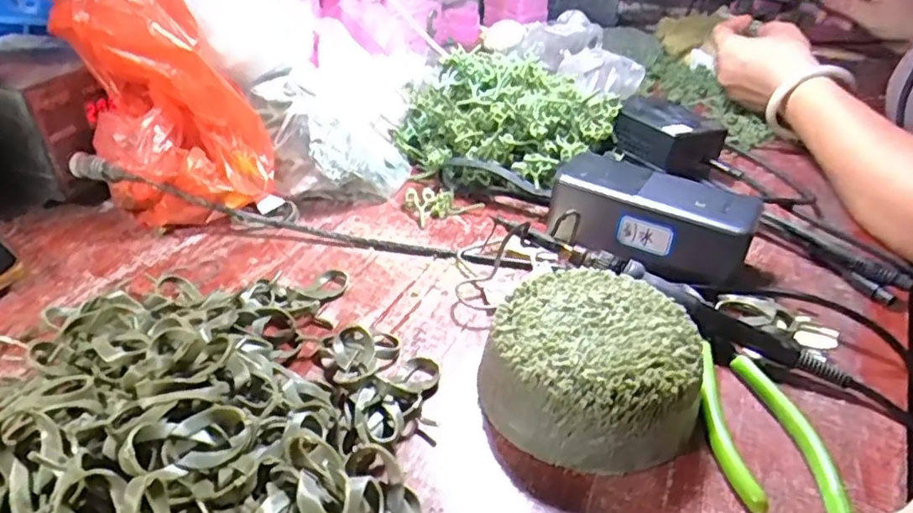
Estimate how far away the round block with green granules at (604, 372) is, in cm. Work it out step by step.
Endpoints: (477, 373), (703, 373)
True size ≈ 11.5 cm
Apparent size = 703 − 477 = 226 px
Focal length ≈ 640 px
Depth = focal length × true size / apparent size = 640 × 11.5 / 226 = 32.6 cm
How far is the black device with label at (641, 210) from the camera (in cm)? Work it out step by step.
Endpoints: (551, 194), (749, 248)
True size ≈ 13.9 cm
Apparent size = √((749 − 551)² + (248 − 194)²) = 205 px
Depth = focal length × true size / apparent size = 640 × 13.9 / 205 = 43.4 cm
